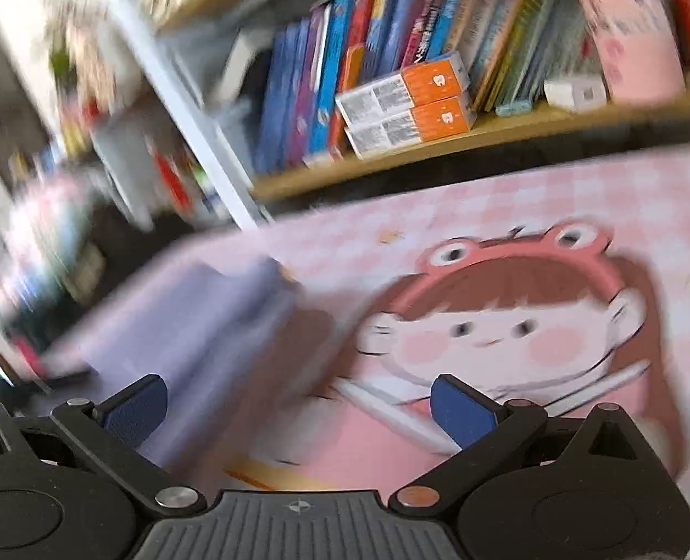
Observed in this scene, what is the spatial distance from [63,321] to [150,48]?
1.616 ft

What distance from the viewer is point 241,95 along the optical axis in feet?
1.732

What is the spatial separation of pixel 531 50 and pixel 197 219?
0.685m

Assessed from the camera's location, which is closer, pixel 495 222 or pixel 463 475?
pixel 463 475

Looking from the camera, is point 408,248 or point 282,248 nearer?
point 408,248

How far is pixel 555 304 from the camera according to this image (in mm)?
206

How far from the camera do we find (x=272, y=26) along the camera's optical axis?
0.489 meters

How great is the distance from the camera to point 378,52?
1.432 feet

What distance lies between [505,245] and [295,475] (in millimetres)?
202

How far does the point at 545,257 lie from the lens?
0.242 metres

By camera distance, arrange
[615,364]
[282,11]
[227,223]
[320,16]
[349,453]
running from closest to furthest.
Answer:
[615,364] → [349,453] → [320,16] → [282,11] → [227,223]

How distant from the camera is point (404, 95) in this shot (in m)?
0.401

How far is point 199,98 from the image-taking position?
553mm

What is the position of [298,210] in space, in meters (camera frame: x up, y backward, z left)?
(0.103, -0.601, 0.068)

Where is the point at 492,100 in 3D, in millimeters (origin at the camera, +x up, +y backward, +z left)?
(198, -407, -169)

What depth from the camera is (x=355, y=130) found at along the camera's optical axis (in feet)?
1.491

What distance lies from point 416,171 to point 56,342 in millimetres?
646

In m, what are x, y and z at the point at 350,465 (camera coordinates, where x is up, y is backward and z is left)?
(-0.087, -0.179, -0.004)

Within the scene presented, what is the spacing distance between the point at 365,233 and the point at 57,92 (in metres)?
0.931

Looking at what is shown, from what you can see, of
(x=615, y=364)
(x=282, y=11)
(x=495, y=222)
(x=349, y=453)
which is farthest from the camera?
(x=282, y=11)

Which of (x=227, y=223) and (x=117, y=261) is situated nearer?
(x=117, y=261)

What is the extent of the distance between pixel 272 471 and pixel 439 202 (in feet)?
0.924

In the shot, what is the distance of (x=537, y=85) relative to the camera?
1.207 ft
